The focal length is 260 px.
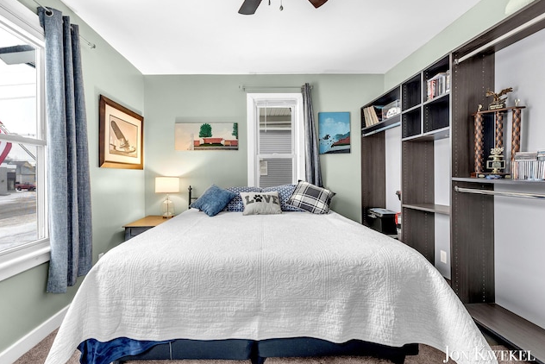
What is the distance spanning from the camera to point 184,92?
365cm

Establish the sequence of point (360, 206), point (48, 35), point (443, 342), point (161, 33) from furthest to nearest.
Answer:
point (360, 206) > point (161, 33) > point (48, 35) > point (443, 342)

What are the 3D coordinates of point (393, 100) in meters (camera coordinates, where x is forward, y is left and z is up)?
(3.29, -1.51, 1.02)

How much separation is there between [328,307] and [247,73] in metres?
3.18

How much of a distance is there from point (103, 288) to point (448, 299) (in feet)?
5.74

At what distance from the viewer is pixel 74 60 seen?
212 centimetres

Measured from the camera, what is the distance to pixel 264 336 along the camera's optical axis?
137cm

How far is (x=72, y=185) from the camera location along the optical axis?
6.62 feet

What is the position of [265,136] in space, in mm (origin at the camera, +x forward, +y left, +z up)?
(3810, 106, 654)

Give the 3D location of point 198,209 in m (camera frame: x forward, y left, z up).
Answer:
(2.97, 0.83, -0.31)

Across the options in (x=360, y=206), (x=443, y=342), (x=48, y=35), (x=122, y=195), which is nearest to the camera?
(x=443, y=342)

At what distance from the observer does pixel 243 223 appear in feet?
7.58

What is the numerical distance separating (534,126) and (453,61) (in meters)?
0.69

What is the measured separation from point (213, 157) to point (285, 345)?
2.70m

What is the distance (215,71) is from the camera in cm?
355

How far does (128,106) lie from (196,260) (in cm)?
266

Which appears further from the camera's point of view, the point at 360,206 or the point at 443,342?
the point at 360,206

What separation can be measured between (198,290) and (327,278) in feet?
2.18

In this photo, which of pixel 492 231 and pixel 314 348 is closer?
pixel 314 348

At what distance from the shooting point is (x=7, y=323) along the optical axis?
164 centimetres

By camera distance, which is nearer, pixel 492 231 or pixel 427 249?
pixel 492 231

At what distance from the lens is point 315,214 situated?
9.57ft

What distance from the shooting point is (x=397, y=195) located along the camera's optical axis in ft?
10.9
